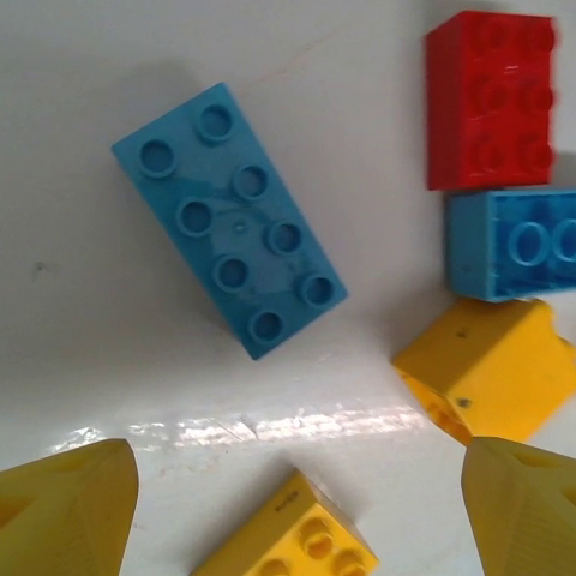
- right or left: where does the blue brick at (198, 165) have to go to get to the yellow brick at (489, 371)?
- Right
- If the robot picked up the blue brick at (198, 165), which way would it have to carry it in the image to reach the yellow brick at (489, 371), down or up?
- Down
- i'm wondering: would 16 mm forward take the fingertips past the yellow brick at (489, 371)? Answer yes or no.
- No
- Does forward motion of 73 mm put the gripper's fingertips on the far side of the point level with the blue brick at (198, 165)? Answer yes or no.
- Yes
